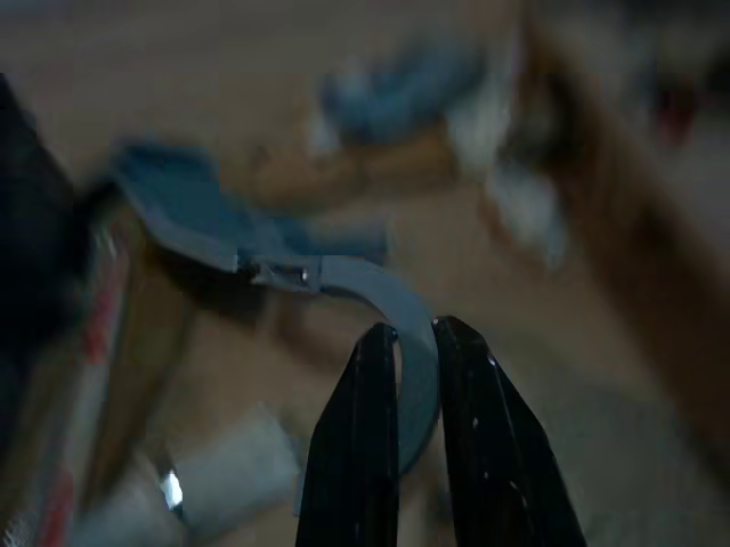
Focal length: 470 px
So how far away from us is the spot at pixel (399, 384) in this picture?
3.8 inches.
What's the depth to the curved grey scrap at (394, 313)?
4.1 inches.
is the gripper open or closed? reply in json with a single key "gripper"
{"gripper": "closed"}
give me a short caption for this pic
dim, blurry view over scattered clutter
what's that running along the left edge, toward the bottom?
it's a long, narrow strip with red and whitish patches, too blurry to say exactly what.
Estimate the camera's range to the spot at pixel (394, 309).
4.2 inches.
